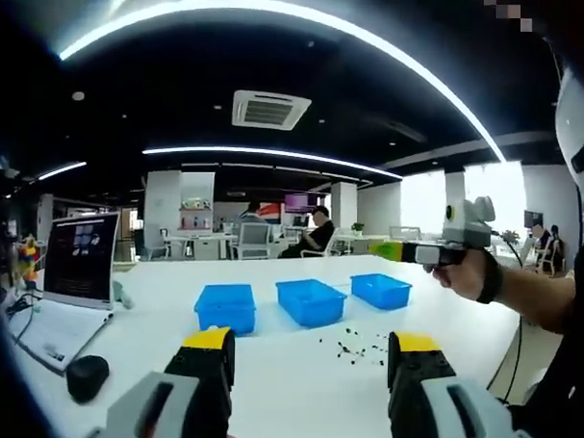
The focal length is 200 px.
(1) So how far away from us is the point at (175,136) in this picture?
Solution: 2.93 m
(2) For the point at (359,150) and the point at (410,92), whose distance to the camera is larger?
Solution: the point at (359,150)
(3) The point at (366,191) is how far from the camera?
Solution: 5.40 m
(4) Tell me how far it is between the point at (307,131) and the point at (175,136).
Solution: 2.31 m
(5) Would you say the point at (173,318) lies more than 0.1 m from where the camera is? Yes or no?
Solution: yes
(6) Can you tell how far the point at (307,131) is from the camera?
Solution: 3.24 m
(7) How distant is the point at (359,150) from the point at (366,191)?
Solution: 1.78 m
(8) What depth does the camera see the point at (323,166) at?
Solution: 4.82 m
